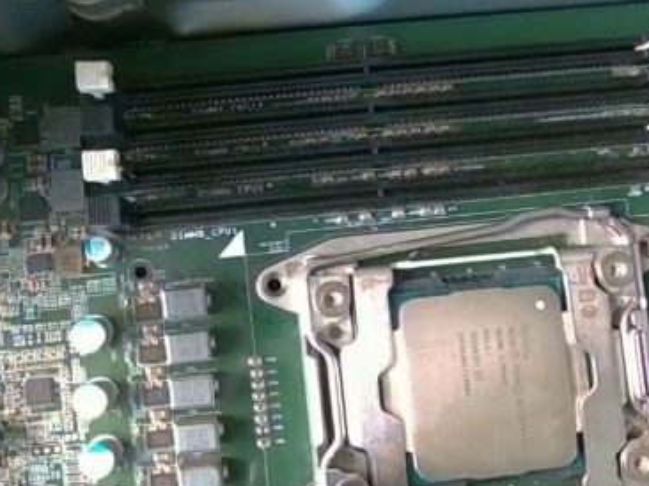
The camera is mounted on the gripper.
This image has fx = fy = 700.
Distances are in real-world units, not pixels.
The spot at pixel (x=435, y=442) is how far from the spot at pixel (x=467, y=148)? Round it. 7 centimetres
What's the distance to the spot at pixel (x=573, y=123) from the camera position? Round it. 18 centimetres
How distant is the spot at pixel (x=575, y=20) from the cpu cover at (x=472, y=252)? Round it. 7 centimetres
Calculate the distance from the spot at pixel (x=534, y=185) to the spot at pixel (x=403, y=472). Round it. 8 centimetres
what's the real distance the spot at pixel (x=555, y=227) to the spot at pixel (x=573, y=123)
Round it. 3 centimetres
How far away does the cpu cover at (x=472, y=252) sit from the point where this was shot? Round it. 17 centimetres
